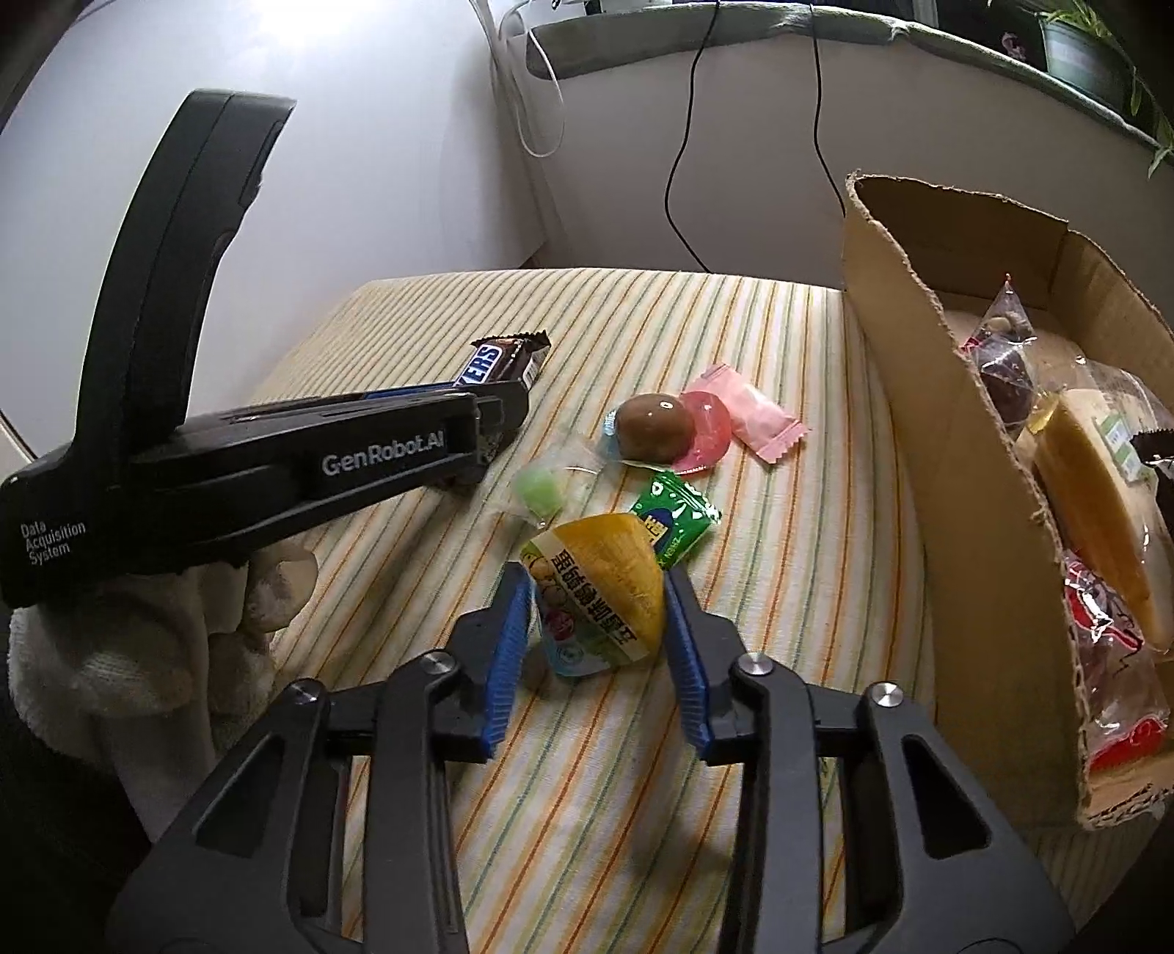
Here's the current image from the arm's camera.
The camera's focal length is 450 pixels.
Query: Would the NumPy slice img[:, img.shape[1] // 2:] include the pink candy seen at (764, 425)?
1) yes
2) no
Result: 1) yes
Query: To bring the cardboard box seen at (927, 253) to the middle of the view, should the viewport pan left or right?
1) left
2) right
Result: 2) right
